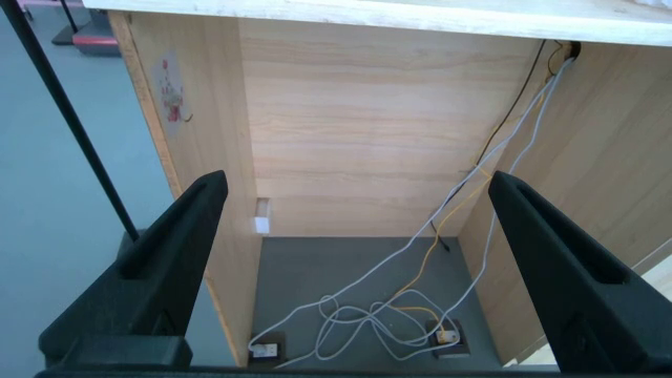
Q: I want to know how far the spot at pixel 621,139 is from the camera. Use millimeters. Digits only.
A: 694
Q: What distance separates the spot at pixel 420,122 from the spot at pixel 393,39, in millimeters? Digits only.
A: 240
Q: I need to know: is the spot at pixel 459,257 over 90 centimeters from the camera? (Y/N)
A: Y
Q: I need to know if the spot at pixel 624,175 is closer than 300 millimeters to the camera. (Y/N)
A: N
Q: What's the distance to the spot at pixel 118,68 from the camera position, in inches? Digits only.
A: 69.7
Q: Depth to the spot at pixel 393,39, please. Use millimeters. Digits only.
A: 784
